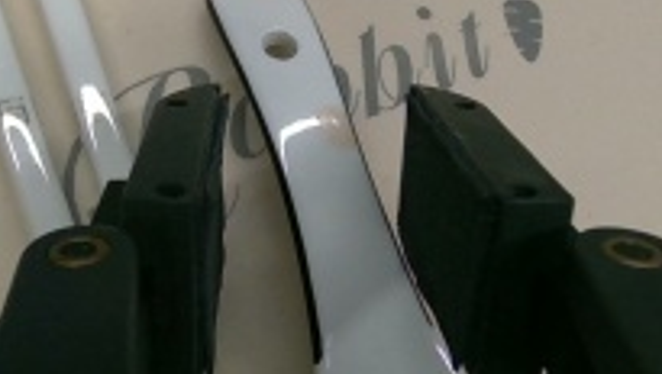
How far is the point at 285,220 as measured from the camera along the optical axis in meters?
0.119

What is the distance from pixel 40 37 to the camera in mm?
116

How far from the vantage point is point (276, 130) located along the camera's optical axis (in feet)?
0.388

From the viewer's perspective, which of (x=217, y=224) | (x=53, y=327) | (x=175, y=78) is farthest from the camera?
(x=175, y=78)

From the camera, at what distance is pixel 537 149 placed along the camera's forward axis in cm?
13.6

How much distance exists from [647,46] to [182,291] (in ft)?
0.387

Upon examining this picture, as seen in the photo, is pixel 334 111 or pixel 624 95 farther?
pixel 624 95

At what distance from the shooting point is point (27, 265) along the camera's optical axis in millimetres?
68

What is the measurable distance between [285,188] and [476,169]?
1.67 inches

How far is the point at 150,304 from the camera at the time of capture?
0.075m

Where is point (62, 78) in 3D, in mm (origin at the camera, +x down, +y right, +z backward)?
(-18, -46, -115)

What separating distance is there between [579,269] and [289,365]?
0.182 ft

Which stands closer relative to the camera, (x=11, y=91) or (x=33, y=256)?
(x=33, y=256)

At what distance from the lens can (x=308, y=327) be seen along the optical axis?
115 mm

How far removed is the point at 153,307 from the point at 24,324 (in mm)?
17

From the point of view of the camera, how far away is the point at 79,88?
11.4 cm

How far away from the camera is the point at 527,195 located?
0.078 meters

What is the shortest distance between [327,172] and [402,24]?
37 millimetres

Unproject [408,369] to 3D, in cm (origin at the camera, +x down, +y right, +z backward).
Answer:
(2.4, 1.0, -9.4)

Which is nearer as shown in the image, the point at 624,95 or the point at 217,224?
the point at 217,224

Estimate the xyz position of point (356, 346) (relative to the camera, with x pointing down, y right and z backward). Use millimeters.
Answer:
(21, 3, -96)

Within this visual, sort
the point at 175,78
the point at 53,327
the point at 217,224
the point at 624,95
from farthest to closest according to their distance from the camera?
1. the point at 624,95
2. the point at 175,78
3. the point at 217,224
4. the point at 53,327
